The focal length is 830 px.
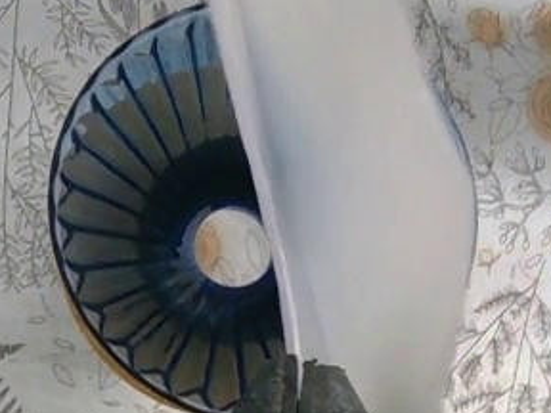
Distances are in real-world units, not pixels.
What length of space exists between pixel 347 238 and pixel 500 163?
27.8 centimetres

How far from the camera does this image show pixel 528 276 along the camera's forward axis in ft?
1.32

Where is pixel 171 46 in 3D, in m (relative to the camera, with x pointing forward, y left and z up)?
(0.188, 0.023, 0.035)

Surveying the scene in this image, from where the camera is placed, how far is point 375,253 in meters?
0.15

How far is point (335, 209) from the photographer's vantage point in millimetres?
152

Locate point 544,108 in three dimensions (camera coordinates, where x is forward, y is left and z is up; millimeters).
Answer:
(420, -138, 50)

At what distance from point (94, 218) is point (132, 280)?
19 millimetres

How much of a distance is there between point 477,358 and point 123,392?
0.549 feet

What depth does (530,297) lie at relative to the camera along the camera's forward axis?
0.40 metres

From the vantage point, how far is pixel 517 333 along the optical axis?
0.40 m

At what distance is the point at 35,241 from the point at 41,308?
0.096 ft

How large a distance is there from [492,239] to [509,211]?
1.7 centimetres

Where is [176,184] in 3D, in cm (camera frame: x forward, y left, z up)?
(22.5, 2.6, 0.5)

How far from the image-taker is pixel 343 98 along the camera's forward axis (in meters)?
0.15

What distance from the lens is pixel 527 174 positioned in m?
0.41

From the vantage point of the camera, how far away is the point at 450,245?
157 mm

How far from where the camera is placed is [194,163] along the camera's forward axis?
0.23 metres
